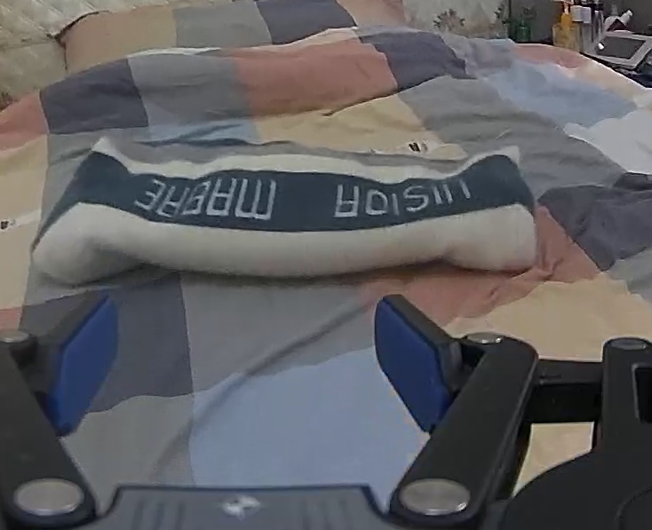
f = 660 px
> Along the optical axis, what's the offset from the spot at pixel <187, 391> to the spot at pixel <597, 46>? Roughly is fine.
91 centimeters
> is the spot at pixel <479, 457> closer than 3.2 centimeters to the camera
Nope
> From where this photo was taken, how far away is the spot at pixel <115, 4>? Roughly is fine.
120 centimeters
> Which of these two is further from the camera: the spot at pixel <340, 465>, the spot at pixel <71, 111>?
The spot at pixel <71, 111>
